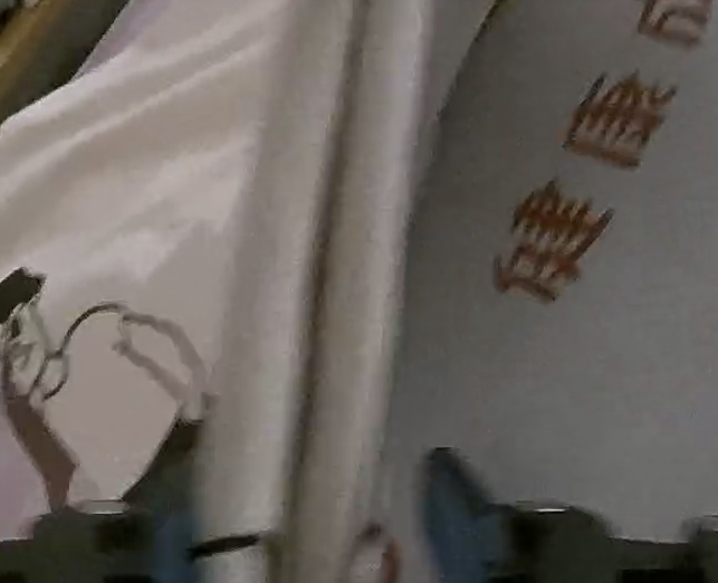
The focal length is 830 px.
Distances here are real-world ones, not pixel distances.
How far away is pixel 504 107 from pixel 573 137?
0.028 metres

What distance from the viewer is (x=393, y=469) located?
18.3 cm

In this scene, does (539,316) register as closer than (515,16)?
Yes

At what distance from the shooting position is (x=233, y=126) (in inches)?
11.59

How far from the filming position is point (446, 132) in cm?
22.8

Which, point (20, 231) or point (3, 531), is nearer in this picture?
point (3, 531)

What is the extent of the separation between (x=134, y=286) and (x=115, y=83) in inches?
4.85

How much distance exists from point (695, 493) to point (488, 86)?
13.0 centimetres

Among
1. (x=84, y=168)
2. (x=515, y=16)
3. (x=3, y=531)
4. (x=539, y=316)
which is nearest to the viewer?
(x=539, y=316)

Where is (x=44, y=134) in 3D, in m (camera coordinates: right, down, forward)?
(-0.138, -0.069, 0.346)

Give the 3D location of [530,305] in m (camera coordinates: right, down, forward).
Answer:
(0.038, 0.003, 0.181)

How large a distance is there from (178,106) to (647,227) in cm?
20.0

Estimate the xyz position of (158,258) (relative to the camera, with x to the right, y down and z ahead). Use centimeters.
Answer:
(-6.6, -1.1, 27.0)

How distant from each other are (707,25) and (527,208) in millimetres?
65

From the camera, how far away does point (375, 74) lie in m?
0.132

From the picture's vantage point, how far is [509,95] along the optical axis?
21.9cm

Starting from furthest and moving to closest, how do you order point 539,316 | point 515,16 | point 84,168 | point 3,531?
point 84,168 > point 3,531 > point 515,16 > point 539,316

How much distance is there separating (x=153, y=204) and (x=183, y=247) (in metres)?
0.030

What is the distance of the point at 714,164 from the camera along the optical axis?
16.6cm

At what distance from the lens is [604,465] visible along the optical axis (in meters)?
0.151

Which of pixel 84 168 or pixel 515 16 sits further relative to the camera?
pixel 84 168

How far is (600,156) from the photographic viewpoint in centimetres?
18.8

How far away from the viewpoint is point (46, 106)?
349 millimetres
